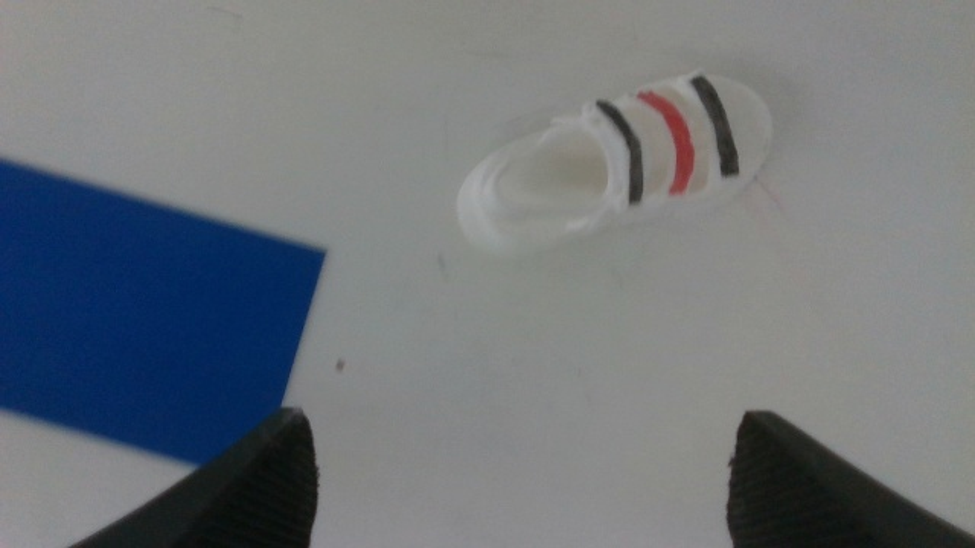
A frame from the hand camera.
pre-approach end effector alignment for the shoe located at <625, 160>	4.2 cm to the right, then 2.7 cm up.
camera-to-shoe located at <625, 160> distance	24.0 cm.
